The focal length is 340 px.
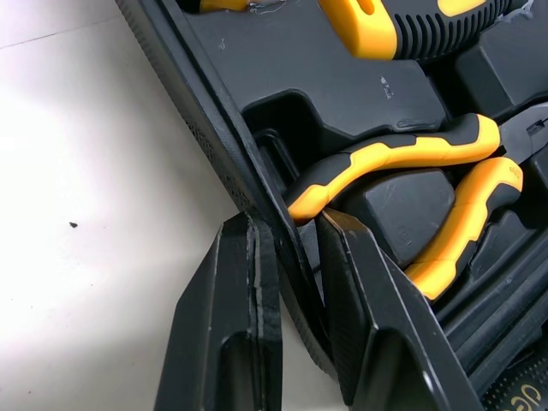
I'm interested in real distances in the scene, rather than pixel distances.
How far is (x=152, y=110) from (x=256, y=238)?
7.8cm

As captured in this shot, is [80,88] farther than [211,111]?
Yes

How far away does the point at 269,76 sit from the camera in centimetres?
9.7

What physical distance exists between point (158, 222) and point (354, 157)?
68mm

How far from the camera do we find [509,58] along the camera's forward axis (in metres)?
0.14

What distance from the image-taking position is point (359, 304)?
0.06m

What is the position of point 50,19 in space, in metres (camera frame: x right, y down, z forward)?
(-0.087, -0.073, 0.131)

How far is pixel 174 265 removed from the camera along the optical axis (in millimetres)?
111

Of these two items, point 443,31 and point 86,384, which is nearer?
point 86,384

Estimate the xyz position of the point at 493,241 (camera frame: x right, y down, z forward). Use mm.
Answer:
(79, 13, 119)

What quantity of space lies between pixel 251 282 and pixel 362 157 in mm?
57

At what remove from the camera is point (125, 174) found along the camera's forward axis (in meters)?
0.12

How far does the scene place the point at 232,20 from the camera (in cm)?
9.6

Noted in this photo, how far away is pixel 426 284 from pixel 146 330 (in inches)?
3.42

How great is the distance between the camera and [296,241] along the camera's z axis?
0.09 meters

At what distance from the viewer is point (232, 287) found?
0.207 ft

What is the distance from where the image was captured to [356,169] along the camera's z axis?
0.331 feet

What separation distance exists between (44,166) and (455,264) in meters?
0.14

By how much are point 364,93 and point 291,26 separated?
3.1 centimetres

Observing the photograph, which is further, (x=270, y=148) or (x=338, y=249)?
(x=270, y=148)

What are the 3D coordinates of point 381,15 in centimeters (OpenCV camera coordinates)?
(3.8, -6.7, 11.9)
